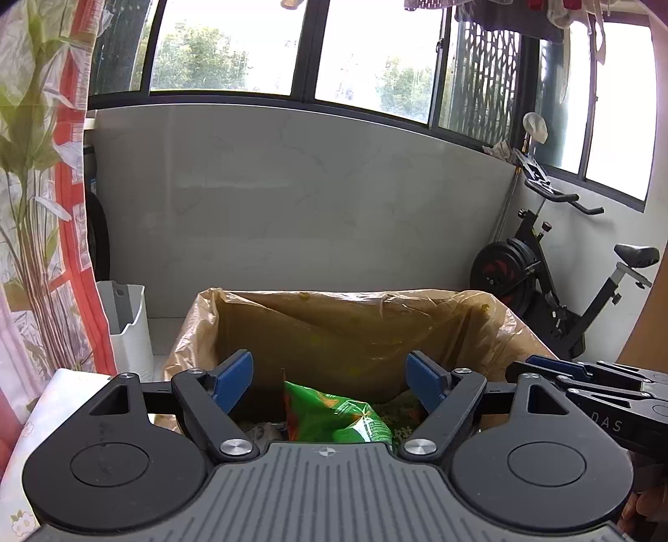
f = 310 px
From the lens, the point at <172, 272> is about 1.29 metres away.
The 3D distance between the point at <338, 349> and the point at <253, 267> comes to 1.18 metres.
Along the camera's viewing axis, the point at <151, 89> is 1.02 metres out.
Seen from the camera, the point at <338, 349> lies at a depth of 0.30 metres.
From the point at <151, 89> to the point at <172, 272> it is 0.86 metres.
